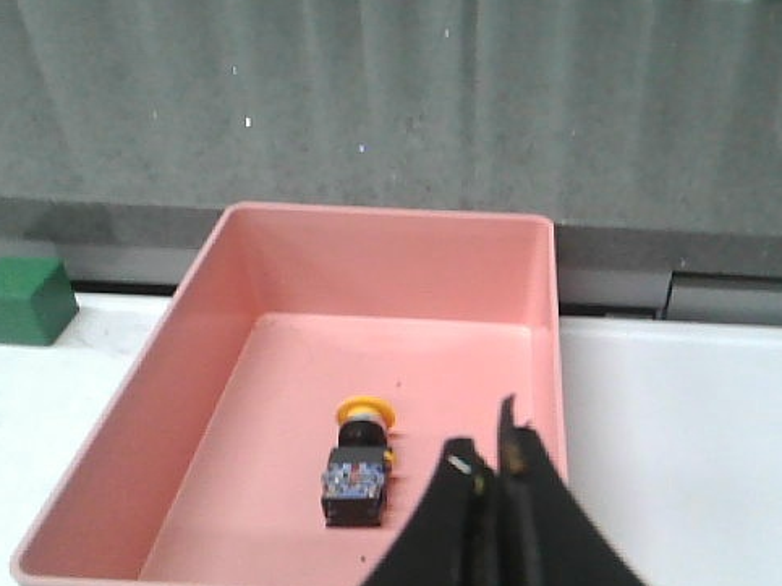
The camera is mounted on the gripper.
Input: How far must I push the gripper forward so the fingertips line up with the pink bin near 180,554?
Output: ~0.274 m.
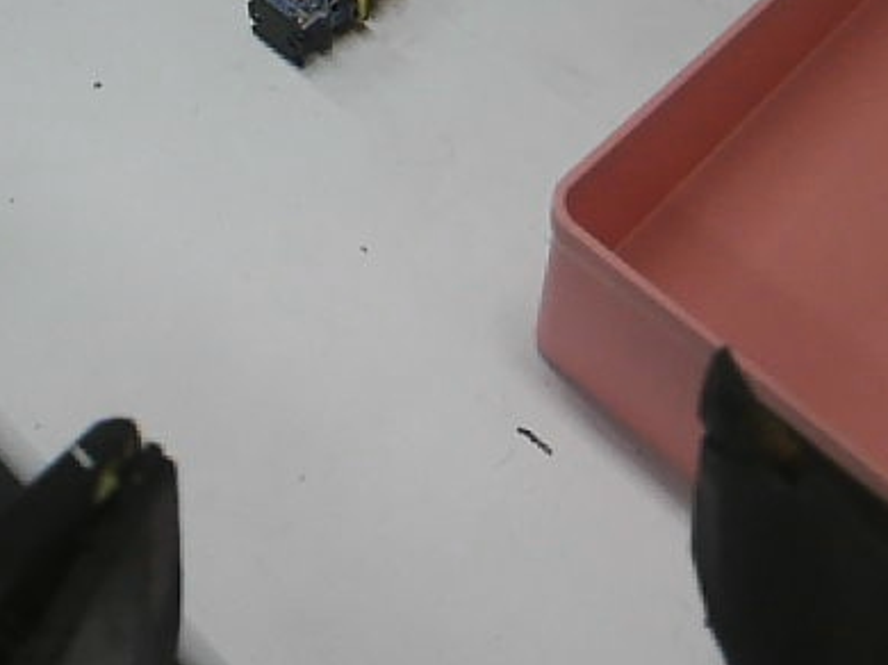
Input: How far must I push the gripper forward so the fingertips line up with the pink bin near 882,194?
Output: ~0.355 m.
